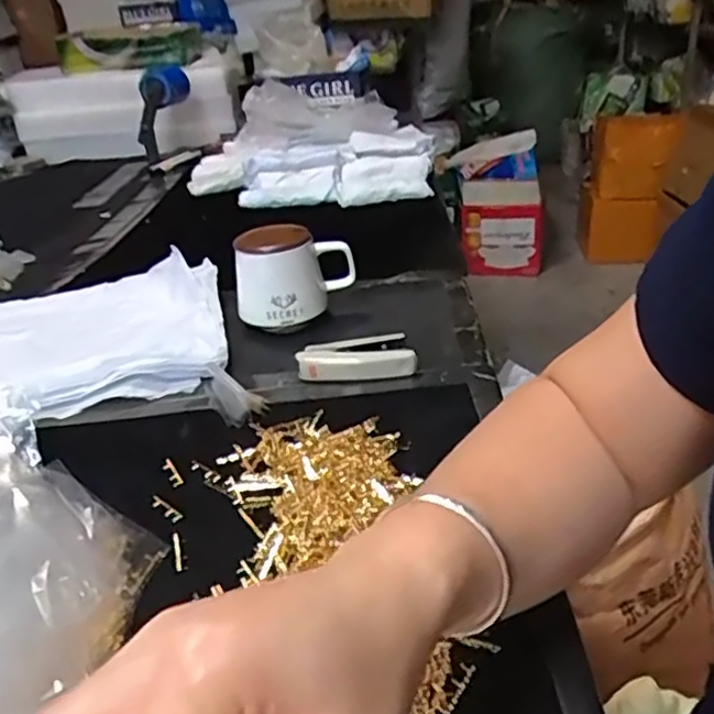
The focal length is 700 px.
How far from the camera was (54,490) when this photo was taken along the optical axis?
417 mm

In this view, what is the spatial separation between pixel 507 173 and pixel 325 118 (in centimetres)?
111.2

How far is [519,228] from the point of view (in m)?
2.325

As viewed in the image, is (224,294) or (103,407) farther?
(224,294)

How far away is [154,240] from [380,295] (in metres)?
0.437

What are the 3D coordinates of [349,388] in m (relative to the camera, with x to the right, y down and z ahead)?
(-0.006, 0.026, 0.579)

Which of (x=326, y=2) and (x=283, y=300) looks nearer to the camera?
(x=283, y=300)

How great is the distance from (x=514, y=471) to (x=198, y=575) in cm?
20.3

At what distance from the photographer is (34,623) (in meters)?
0.334

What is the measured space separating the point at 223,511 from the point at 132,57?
4.306 ft

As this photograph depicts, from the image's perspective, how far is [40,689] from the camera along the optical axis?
0.317 metres

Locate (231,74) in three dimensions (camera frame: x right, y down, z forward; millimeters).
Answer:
(-282, -637, 1575)

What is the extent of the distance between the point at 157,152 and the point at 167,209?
361 mm

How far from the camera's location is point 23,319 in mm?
744

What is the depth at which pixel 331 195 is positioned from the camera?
1062 millimetres

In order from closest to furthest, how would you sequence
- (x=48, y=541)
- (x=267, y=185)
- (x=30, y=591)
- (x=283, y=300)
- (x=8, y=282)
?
1. (x=30, y=591)
2. (x=48, y=541)
3. (x=283, y=300)
4. (x=8, y=282)
5. (x=267, y=185)

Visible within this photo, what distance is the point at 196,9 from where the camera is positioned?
2.256 metres

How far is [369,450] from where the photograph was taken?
1.592 feet

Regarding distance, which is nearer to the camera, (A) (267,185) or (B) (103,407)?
(B) (103,407)

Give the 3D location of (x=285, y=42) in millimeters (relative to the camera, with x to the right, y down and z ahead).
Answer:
(-155, -682, 1515)

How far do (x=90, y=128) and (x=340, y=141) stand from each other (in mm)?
571

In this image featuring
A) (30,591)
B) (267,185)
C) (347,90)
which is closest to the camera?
(30,591)

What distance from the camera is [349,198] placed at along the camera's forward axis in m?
1.048
